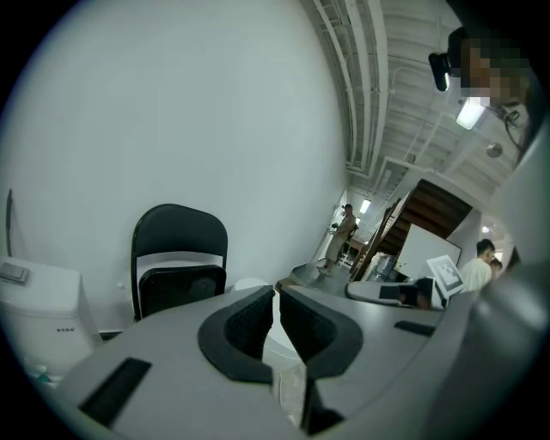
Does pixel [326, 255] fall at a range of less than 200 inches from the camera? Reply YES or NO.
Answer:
YES
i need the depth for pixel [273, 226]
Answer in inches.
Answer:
Approximately 45.8 inches.
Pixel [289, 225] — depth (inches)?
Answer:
Maybe 55.3 inches.
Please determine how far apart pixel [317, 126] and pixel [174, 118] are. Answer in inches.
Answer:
Estimated: 46.1 inches.
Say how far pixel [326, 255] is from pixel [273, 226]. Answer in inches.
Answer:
They're about 108.4 inches apart.
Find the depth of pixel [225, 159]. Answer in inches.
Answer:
It's 22.5 inches away.
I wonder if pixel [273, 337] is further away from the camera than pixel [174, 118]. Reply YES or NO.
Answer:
YES
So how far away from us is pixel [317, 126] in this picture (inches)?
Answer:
It's about 41.2 inches away.
